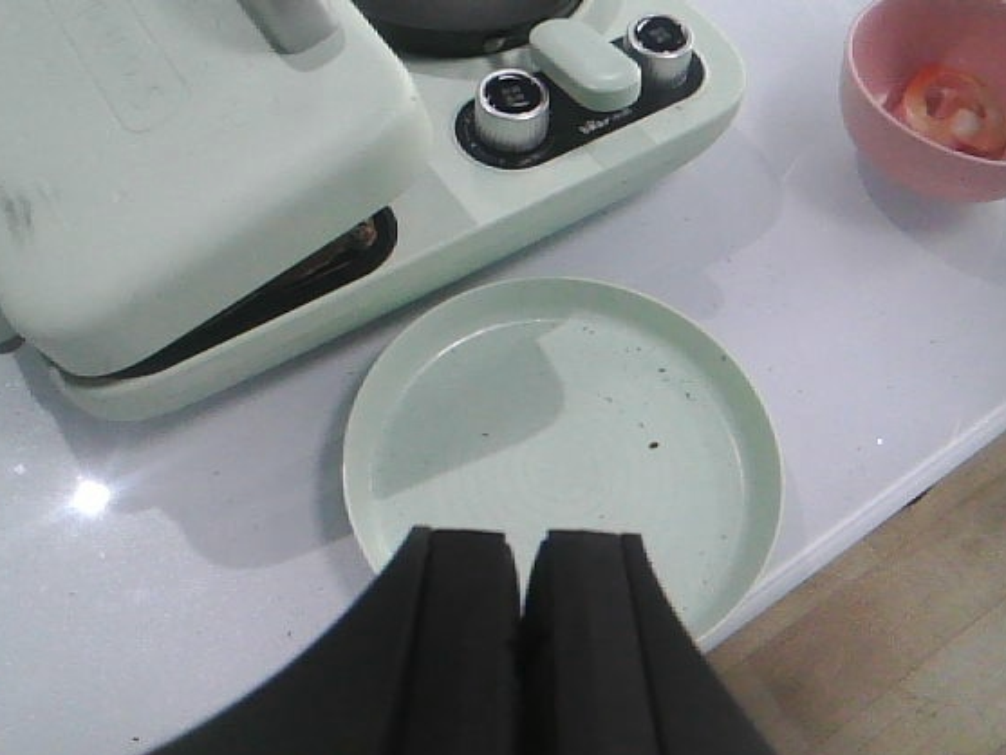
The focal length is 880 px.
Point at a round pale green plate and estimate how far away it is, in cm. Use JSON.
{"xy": [535, 407], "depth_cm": 40.0}
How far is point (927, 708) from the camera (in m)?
1.13
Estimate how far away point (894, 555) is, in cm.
123.6
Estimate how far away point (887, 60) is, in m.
0.50
